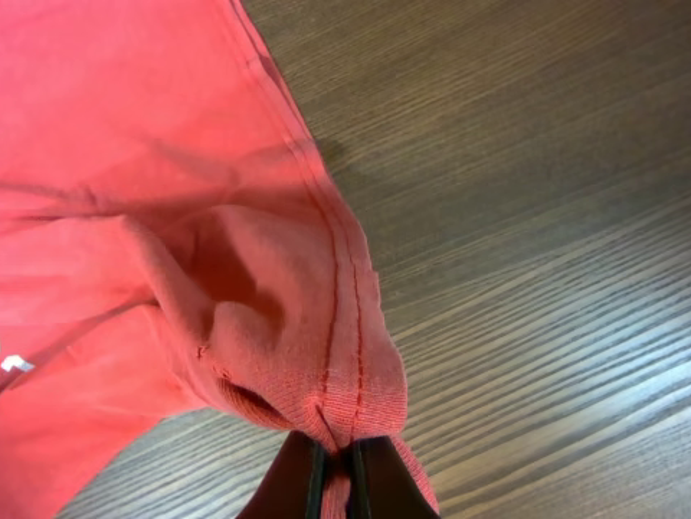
What's the 3D distance the point at <444, 492> to the point at <64, 33> (m)?
0.415 m
Distance between the point at <140, 424> and the point at <228, 133> please
Answer in m.
0.216 m
Q: distance between the point at <572, 268> and the point at <159, 139> (m)?
0.299 m
Give the depth of the point at <140, 424> relative to the camera. Answer in m.
0.334 m
